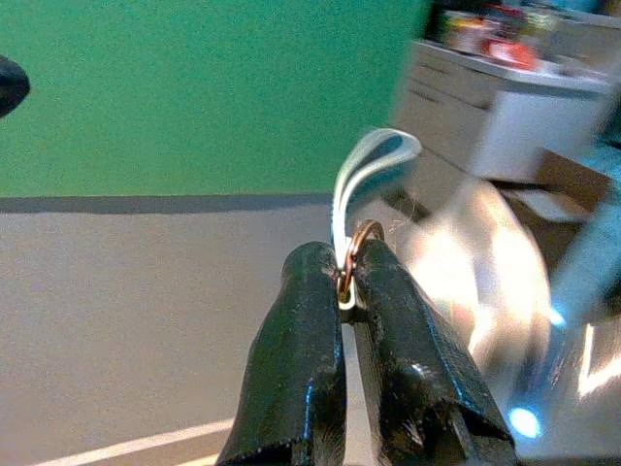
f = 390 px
the surface at (417, 296) z distance from camera: 2.8 inches
the surface at (343, 258) depth value: 3.6 inches
closer to viewer the surface at (112, 440) vs the surface at (379, 305): The surface at (379, 305)
camera-to-keys at pixel (362, 239) distance: 3.7 inches
which farther the surface at (378, 310) or the surface at (136, 441): The surface at (136, 441)
direct distance the surface at (417, 296)–the surface at (378, 310): 0.3 inches
camera depth of the surface at (335, 319): 2.7 inches
